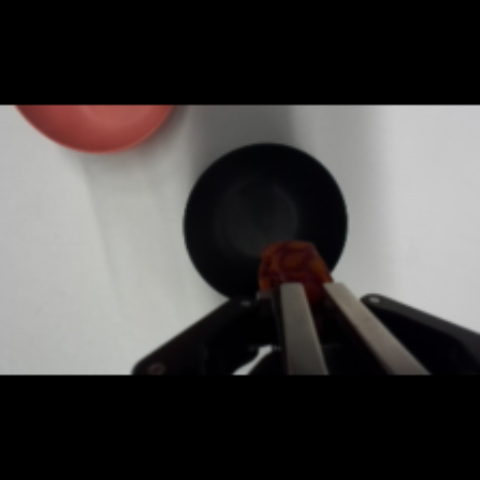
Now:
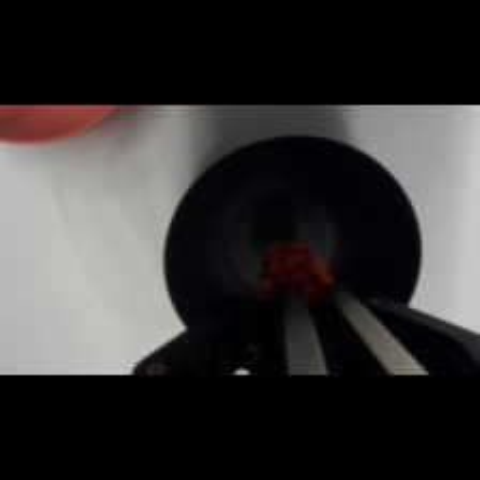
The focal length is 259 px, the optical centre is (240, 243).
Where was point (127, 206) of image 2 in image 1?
[152, 199]
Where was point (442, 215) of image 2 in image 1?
[369, 197]
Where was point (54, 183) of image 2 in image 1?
[102, 184]
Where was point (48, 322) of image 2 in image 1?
[90, 289]
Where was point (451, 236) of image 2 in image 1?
[377, 212]
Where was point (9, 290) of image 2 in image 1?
[63, 264]
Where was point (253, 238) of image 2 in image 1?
[241, 218]
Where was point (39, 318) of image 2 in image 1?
[84, 286]
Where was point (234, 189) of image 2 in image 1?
[226, 183]
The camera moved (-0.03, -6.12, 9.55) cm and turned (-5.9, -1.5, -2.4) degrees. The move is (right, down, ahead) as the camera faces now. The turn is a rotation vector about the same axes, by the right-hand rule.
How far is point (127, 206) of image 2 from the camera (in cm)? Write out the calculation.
Match in image 1: (152, 199)
Lens distortion: small
Without the rotation = (152, 199) rotated by (5.9, 1.5, 2.4) degrees = (160, 168)
Parallax in y = 168 - 206 = -38 px
Pixels from centre = 168 - 243 = -75 px
Depth = (focal length * move down - pixels from centre * move ahead) / parallax = (259 * (-6.12) - (-75) * 9.55) / (-38) = (-1585.08 - (-716.25)) / (-38) = -868.83 / (-38) = 22.9 cm
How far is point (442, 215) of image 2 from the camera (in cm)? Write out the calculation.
Match in image 1: (369, 197)
Lens distortion: small
Without the rotation = (369, 197) rotated by (5.9, 1.5, 2.4) degrees = (383, 174)
Parallax in x = 383 - 442 = -59 px
Pixels from centre = 383 - 240 = 143 px
Depth = (focal length * move right - pixels from centre * move ahead) / parallax = (259 * (-0.03) - 143 * 9.55) / (-59) = (-7.77 - 1365.65) / (-59) = -1373.42 / (-59) = 23.3 cm
